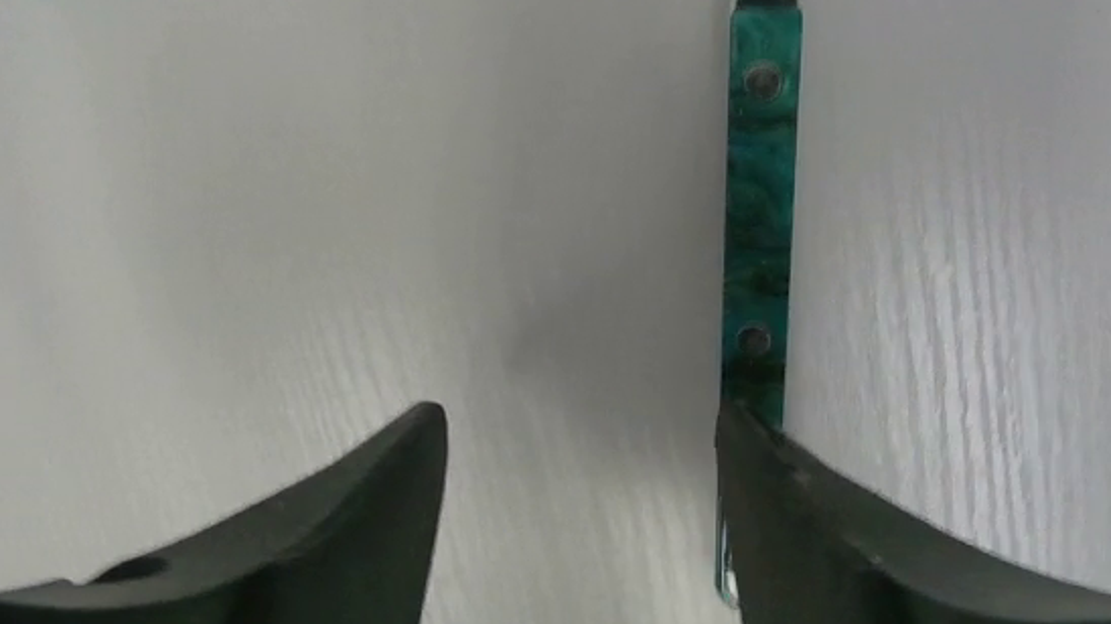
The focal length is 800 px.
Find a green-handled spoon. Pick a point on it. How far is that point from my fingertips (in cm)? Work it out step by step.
Where the fingertips would meet: at (580, 416), depth ≈ 14.9 cm
Green-handled spoon: at (763, 201), depth ≈ 14.7 cm
Forward = object depth − fingertip depth = 14.7 − 14.9 = -0.2 cm
Right of the fingertips ≈ 3.4 cm
Down from the fingertips ≈ -4.0 cm
Total distance = √(forward² + right² + down²) = √((-0.2)² + 3.4² + (-4.0)²) = 5.3 cm
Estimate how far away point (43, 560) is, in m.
0.196
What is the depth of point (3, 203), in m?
0.177
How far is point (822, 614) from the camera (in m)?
0.085
